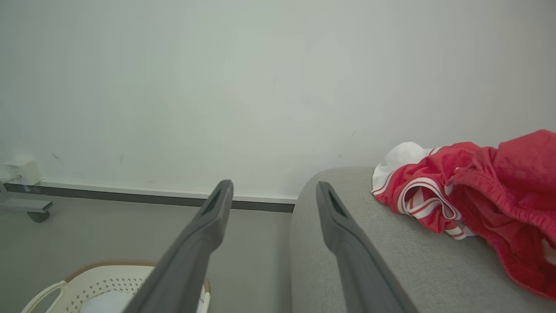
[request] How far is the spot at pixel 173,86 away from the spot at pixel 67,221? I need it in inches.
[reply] 24.5in
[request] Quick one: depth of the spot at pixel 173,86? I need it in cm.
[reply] 62.6cm
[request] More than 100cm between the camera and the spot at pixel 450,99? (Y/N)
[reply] N
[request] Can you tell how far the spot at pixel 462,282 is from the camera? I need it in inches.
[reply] 8.7in
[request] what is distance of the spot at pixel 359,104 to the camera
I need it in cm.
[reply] 63.9cm
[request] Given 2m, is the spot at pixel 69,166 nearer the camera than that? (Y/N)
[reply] Y
